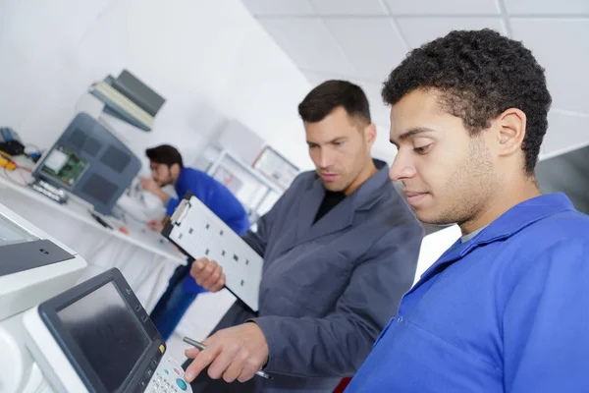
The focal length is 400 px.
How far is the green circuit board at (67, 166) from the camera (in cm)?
193.3
